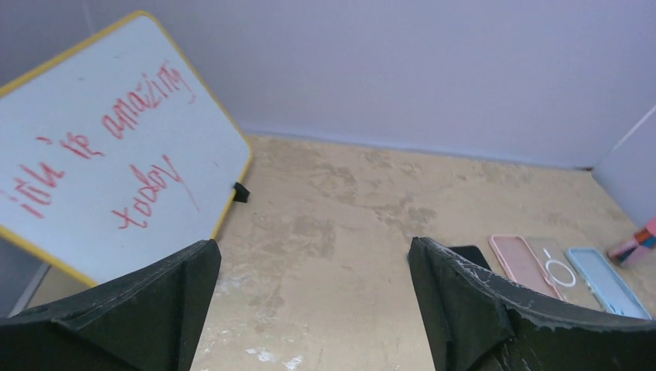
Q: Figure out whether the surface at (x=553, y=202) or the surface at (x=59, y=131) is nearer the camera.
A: surface at (x=59, y=131)
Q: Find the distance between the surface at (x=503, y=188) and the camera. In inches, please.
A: 29.3
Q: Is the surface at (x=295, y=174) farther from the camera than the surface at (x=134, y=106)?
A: Yes
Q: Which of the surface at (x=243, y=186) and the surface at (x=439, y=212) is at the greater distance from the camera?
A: surface at (x=439, y=212)
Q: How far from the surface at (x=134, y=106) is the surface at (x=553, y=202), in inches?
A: 32.6
